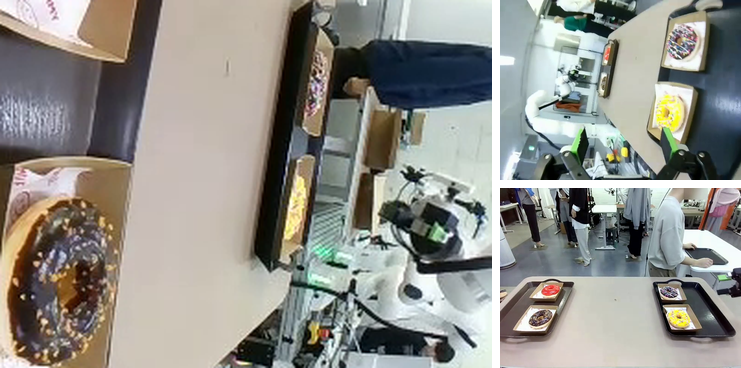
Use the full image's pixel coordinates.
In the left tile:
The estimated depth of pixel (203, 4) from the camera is 22.3 inches.
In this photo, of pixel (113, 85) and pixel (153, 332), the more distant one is pixel (153, 332).
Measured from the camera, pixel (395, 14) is 154.8 inches away.
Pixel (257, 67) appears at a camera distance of 29.8 inches.
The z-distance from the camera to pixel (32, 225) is 12.7 inches.
